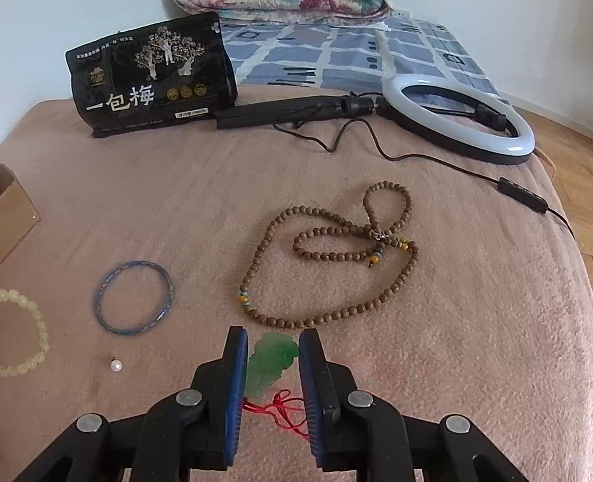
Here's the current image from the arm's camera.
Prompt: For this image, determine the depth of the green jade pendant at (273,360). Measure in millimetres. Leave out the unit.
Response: 128

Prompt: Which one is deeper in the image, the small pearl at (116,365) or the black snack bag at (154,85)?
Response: black snack bag

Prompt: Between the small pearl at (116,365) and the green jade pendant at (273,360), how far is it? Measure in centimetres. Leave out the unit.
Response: 13.9

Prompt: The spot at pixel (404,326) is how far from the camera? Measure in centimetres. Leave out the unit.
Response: 22.0

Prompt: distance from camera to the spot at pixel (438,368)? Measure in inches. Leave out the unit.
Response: 7.8

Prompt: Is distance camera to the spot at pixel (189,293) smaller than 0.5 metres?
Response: yes

